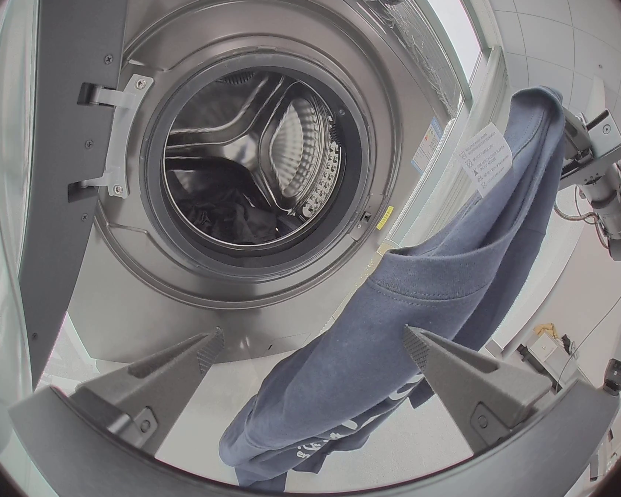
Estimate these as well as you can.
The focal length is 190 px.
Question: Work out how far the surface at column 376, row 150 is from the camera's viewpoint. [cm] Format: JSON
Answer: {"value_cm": 28.3}

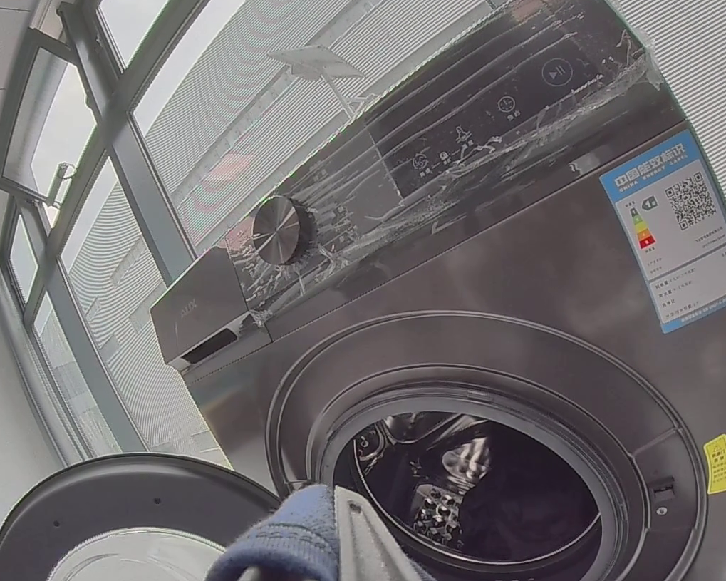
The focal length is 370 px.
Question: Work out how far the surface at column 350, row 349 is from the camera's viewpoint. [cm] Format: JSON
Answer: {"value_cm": 33.0}

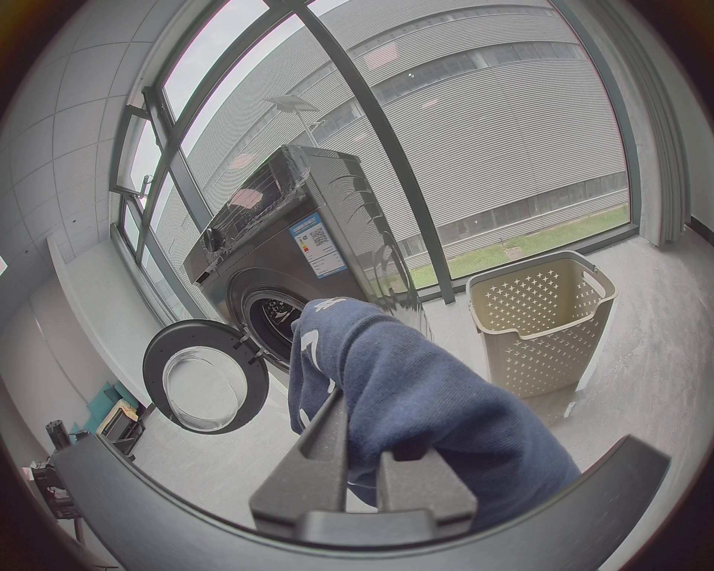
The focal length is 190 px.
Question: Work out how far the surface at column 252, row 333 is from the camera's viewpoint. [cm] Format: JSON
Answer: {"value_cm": 59.2}

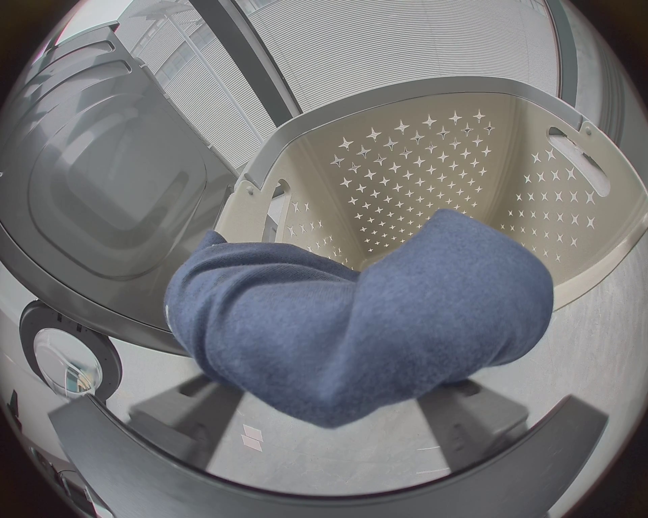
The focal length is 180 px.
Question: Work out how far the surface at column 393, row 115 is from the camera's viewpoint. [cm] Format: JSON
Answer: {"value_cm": 17.6}

